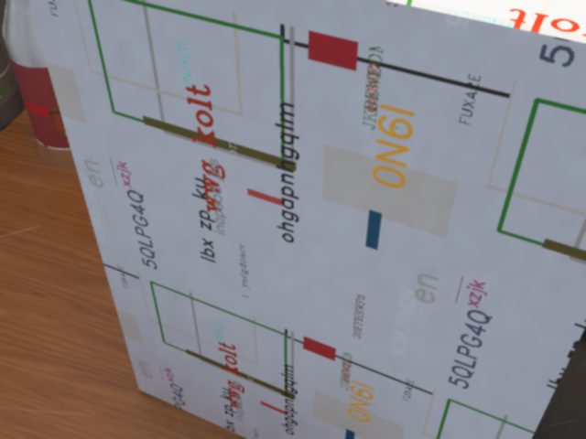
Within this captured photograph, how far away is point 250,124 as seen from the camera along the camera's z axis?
17.5 centimetres

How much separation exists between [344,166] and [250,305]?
7.7 cm

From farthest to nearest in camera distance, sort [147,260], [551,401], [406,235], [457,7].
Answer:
1. [551,401]
2. [147,260]
3. [406,235]
4. [457,7]

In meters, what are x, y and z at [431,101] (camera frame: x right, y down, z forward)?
(0.030, -0.025, 0.147)

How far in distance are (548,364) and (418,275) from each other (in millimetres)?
42

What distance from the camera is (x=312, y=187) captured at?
0.590ft

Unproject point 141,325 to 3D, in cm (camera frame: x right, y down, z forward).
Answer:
(-6.0, 4.2, 27.2)

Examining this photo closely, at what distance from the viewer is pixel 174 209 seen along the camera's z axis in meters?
0.213

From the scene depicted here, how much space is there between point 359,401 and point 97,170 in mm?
116

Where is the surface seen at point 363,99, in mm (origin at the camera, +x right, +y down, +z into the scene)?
(16, -27, 155)

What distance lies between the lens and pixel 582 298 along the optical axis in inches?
6.43

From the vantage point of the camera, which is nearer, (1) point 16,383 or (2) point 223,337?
(2) point 223,337

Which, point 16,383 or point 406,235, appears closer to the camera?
point 406,235

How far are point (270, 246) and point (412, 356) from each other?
5.4 centimetres

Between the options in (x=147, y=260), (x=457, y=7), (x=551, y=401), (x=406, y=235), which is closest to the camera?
(x=457, y=7)

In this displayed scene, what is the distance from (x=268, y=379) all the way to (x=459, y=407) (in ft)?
0.240

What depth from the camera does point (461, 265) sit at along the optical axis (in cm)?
17.4

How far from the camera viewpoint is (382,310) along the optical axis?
19.9 centimetres

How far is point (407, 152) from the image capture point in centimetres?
15.9

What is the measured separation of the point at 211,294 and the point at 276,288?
0.096 feet

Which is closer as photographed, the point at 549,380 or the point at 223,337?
the point at 549,380

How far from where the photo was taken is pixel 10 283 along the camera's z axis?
360 mm

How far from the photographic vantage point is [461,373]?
0.202m
